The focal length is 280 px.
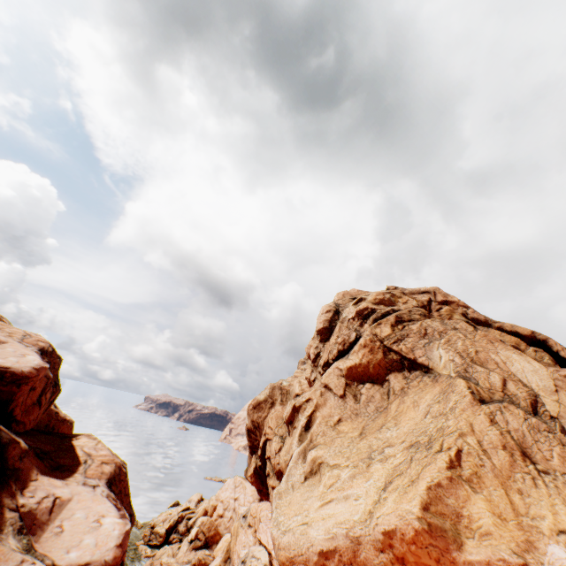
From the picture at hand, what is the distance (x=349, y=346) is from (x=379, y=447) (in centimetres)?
907

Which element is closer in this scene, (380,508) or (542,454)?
(380,508)

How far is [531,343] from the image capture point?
2812 centimetres

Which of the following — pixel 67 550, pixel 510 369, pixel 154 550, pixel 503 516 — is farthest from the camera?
pixel 154 550

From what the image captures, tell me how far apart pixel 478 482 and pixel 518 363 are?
11441 millimetres

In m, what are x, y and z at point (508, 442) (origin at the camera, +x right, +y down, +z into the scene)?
(12.35, 8.73, 15.47)

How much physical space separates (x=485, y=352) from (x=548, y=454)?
24.9 ft

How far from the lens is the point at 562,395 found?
19266mm

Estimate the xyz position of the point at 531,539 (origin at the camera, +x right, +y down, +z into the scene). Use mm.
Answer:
(10694, 11036, 12156)

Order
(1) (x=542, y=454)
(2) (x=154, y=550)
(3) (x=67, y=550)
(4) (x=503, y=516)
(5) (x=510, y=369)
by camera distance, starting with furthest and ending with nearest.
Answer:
(2) (x=154, y=550), (5) (x=510, y=369), (3) (x=67, y=550), (1) (x=542, y=454), (4) (x=503, y=516)

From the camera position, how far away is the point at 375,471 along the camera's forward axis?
15602 millimetres

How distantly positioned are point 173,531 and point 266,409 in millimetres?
26683

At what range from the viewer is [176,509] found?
163 feet

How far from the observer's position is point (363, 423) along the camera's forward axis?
19.6 m

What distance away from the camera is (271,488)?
23.0m

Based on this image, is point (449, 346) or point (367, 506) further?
point (449, 346)

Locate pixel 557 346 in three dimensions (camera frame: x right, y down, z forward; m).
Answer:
(26.53, 6.11, 27.34)

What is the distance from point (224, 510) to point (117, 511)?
106ft

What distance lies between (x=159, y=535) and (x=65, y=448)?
2862cm

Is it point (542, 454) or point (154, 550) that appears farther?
point (154, 550)

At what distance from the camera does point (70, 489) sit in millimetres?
20500

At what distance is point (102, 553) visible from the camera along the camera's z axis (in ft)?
56.6

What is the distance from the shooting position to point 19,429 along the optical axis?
2389 cm
